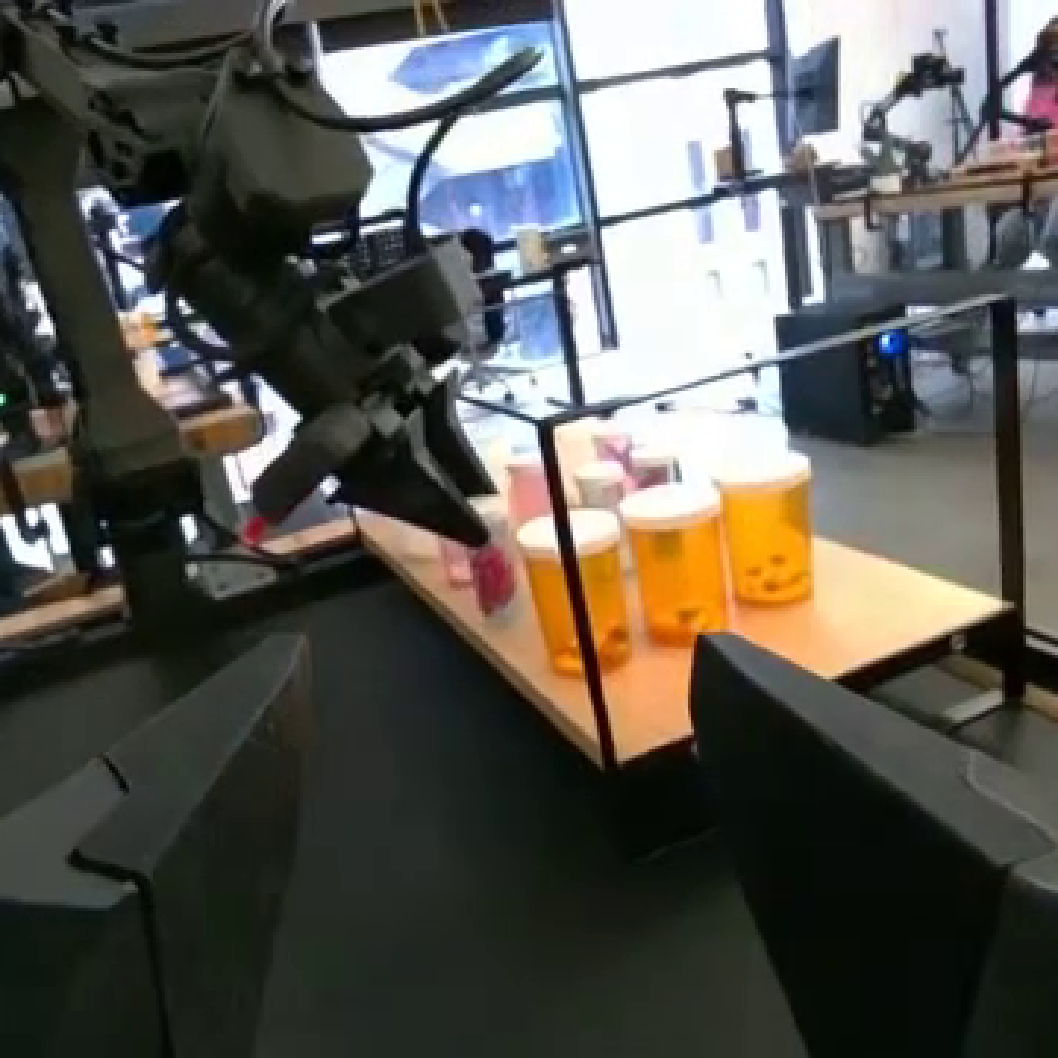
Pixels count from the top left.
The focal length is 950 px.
Could you work out how the round cap @ 774,471 must move to reach the small medicine bottle @ 668,512, in terms of the camera's left/right, up/down and forward/back?
=> 5.4 centimetres to the left / 1.9 centimetres down / 1.8 centimetres back
Estimate the width of the small medicine bottle: is it below 6 centimetres?
=> yes
